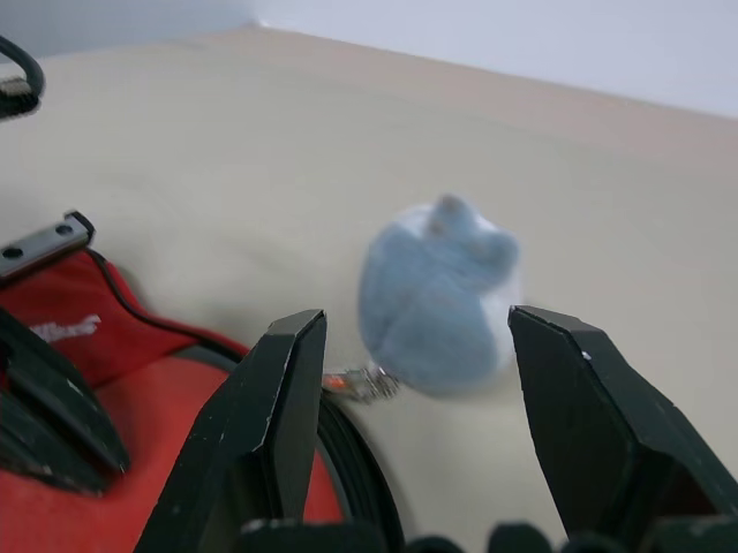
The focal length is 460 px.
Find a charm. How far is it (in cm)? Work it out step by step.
Position in the image: (438, 297)
Opposite edges: (358, 296), (519, 296)
Size in pixels = 519 - 358 = 161 px
Real size ≈ 6.4 cm
Distance from the camera = focal length * real size / size in pixels = 460 * 6.4 / 161 = 18.3 cm
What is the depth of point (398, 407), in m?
0.198
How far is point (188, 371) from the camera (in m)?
0.194
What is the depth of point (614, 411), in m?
0.065
